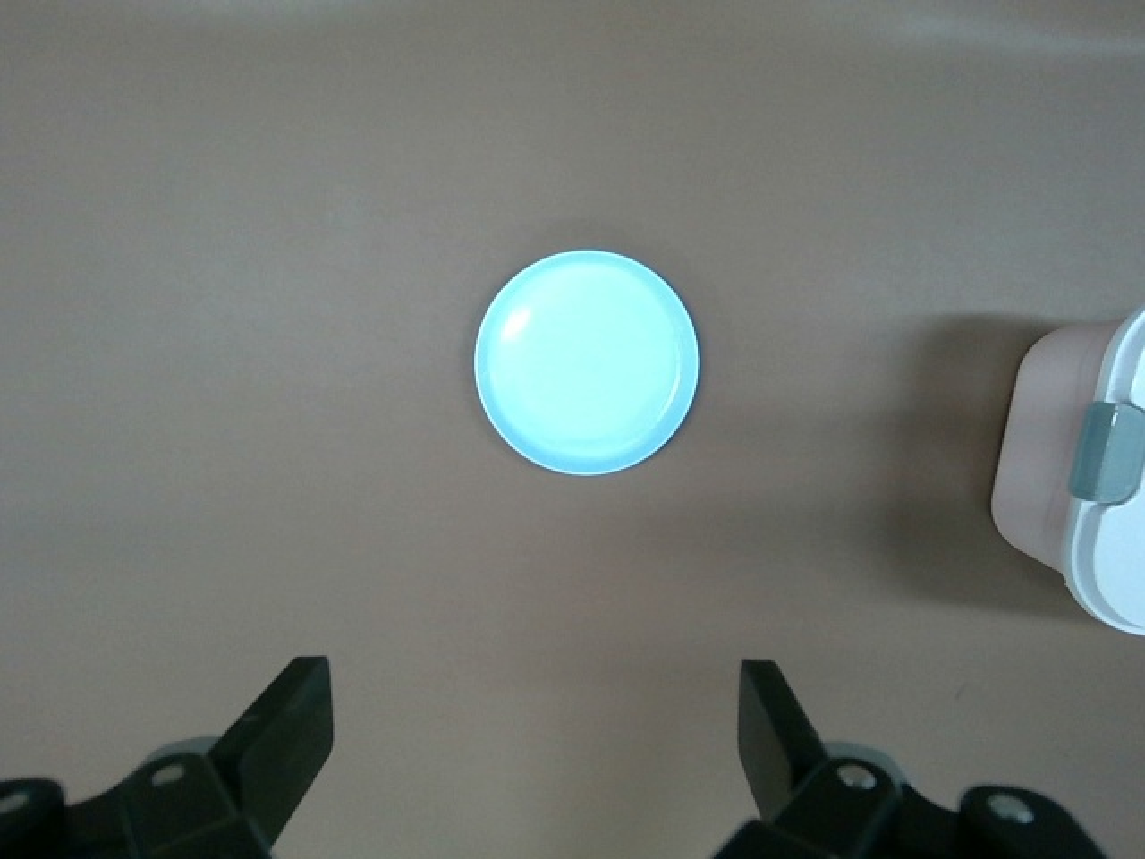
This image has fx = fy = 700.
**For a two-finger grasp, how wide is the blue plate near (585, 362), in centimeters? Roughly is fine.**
19

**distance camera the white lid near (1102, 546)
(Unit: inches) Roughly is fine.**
18

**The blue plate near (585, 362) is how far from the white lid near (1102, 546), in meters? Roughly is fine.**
0.39

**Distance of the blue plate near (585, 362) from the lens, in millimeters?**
589

